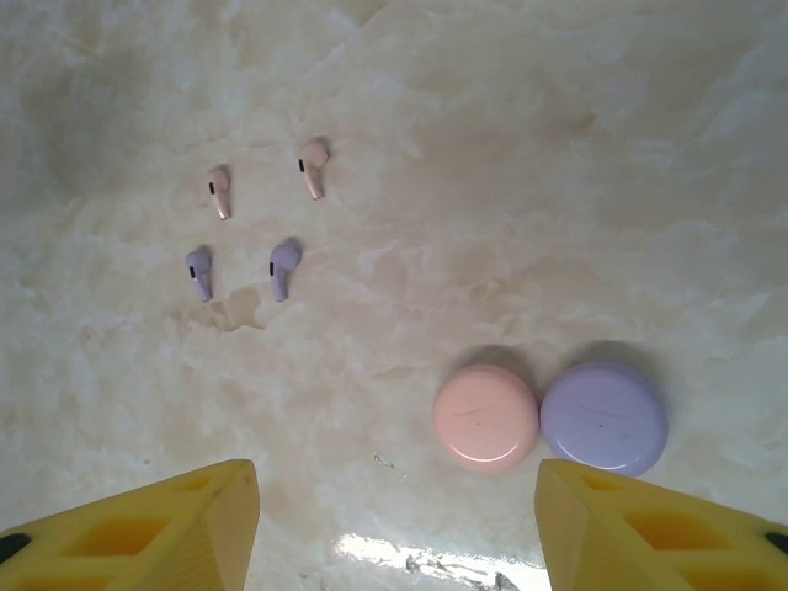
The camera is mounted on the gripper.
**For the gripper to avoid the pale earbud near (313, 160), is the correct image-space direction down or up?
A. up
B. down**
B. down

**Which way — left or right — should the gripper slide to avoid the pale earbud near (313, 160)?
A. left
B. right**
B. right

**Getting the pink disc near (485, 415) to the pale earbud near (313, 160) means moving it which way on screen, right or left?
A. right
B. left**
B. left

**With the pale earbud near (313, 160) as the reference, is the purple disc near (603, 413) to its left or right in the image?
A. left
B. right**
B. right

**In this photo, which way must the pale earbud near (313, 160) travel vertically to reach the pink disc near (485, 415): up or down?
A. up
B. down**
B. down

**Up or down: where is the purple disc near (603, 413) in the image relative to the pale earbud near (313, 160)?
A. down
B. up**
A. down

